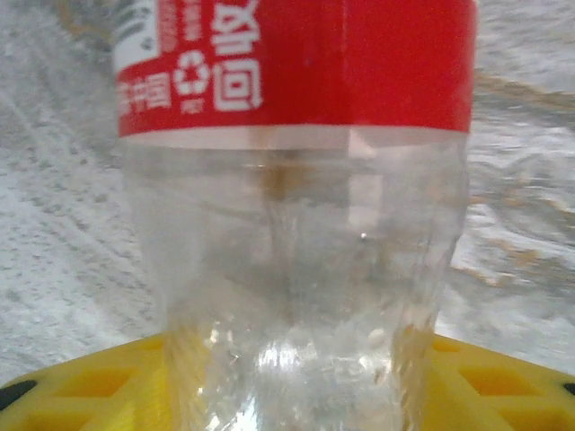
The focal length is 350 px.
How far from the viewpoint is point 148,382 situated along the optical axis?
0.06m

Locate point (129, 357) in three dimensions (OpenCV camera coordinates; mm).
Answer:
(-34, 30, 73)

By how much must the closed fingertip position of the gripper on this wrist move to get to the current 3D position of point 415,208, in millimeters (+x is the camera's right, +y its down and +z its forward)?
(36, -37, 13)

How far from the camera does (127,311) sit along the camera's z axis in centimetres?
11.0

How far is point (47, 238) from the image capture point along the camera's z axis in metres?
0.10

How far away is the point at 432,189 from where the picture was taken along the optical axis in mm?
106

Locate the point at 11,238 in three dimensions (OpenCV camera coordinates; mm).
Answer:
(-84, 7, 104)

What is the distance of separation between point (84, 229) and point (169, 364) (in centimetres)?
5.6

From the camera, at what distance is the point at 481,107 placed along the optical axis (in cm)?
10.1

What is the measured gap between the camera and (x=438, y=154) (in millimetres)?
104

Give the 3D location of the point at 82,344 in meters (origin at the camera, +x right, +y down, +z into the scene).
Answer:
(-0.067, 0.041, 0.112)

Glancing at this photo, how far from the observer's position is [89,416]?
0.06m

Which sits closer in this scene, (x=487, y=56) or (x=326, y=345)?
(x=326, y=345)

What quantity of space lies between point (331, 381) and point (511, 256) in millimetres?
77

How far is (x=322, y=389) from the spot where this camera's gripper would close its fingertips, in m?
0.03

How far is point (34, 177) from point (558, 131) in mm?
154

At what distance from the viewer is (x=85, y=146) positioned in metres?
0.10

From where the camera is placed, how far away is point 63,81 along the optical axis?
9.7 centimetres

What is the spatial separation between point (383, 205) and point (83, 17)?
0.10 m

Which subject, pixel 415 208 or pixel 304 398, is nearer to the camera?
pixel 304 398

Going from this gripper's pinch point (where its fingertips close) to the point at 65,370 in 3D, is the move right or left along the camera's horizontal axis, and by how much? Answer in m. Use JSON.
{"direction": "left", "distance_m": 0.045}

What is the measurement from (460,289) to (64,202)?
124mm

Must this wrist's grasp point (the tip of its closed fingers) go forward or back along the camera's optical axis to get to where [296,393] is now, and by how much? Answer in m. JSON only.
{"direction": "back", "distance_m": 0.026}
